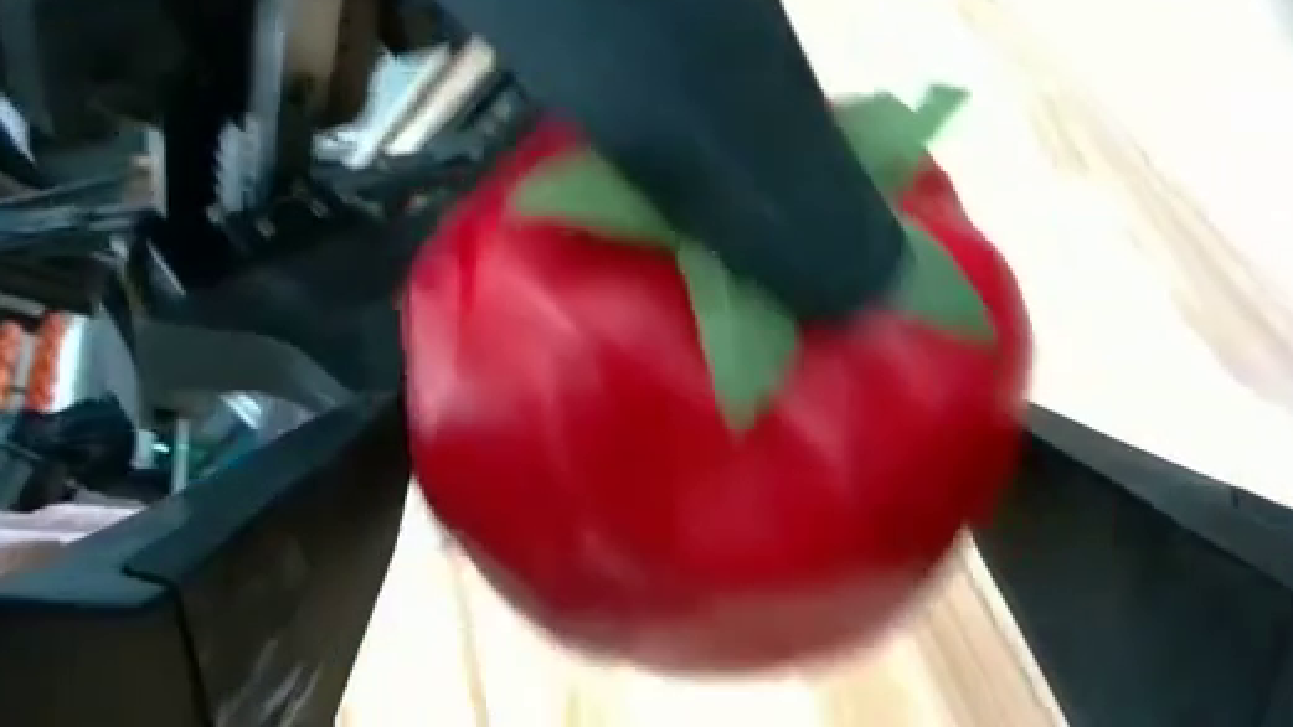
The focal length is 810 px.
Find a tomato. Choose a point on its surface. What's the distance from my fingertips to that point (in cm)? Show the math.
Where the fingertips would meet: pixel (684, 422), depth ≈ 10.9 cm
Tomato: pixel (708, 470), depth ≈ 7.2 cm
Forward = object depth - fingertip depth = 7.2 - 10.9 = -3.7 cm
Right of the fingertips ≈ -0.1 cm
Down from the fingertips ≈ -0.2 cm
Total distance = sqrt(forward^2 + right^2 + down^2) = sqrt((-3.7)^2 + (-0.1)^2 + (-0.2)^2) = 3.7 cm
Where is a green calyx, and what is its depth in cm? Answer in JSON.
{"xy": [577, 194], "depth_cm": 7.5}
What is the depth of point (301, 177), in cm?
14.2
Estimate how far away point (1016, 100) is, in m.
0.31
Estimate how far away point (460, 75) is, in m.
0.61
